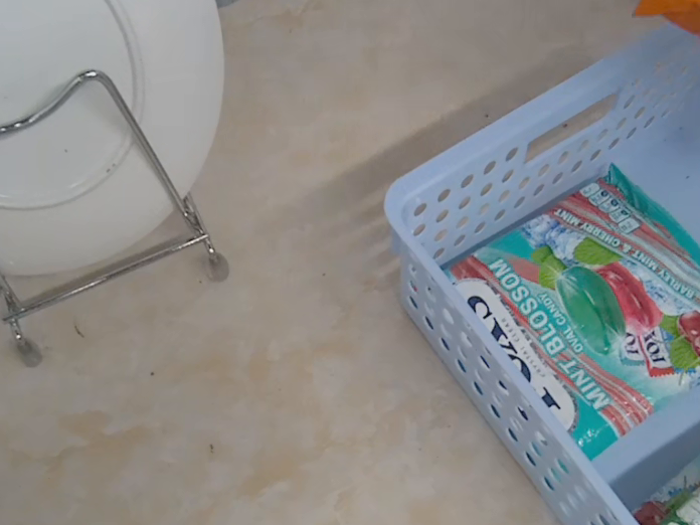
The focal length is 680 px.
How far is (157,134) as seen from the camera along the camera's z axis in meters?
0.345

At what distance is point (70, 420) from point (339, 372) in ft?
0.480

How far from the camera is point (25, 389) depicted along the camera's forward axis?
368mm

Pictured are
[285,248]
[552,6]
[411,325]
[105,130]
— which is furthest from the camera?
[552,6]

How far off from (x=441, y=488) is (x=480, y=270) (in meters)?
0.113

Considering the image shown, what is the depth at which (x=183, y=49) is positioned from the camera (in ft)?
1.104

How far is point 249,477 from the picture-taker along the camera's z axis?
34.1 centimetres

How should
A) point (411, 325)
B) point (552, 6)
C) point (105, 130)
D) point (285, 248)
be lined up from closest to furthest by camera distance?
point (105, 130) < point (411, 325) < point (285, 248) < point (552, 6)

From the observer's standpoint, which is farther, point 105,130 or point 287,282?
point 287,282

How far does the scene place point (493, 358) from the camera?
29.5 centimetres

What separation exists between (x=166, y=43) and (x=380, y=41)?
0.200 m

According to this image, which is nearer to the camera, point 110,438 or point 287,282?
point 110,438

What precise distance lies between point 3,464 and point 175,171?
0.169 meters

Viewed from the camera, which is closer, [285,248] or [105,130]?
[105,130]

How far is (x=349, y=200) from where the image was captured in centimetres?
42.8

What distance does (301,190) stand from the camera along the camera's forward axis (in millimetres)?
432

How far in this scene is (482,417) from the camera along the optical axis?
0.355 meters

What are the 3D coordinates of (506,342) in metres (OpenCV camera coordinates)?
(0.084, 0.042, 0.354)

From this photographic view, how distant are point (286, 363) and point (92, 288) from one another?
0.122 metres

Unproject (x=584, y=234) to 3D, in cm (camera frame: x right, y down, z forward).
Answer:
(13.3, -1.2, 38.4)

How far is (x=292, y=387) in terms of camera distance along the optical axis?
36.6 cm

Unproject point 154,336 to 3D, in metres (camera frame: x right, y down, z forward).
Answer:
(-0.109, 0.042, 0.382)

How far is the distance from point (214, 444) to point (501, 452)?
15.2 cm
